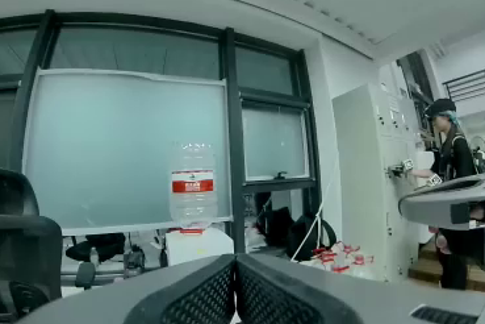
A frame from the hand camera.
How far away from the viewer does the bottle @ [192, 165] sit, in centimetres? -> The bottle @ [192, 165] sits about 88.5 cm away.
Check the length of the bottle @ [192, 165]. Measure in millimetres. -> close to 398 mm
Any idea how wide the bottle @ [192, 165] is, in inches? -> Best guess: 8.1 in.
